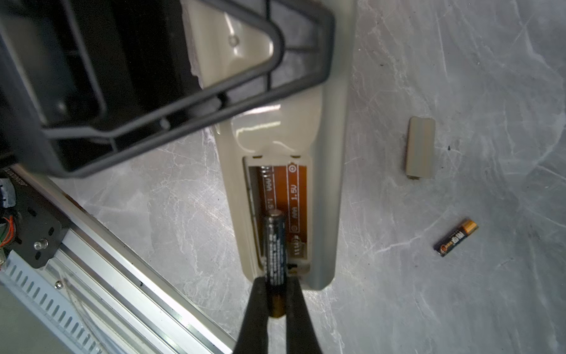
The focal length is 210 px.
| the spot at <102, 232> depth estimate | 26.6 cm |
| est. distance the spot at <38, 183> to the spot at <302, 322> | 38.5 cm |
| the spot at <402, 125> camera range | 21.6 cm |
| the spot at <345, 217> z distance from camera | 22.7 cm |
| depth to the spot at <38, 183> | 27.4 cm |
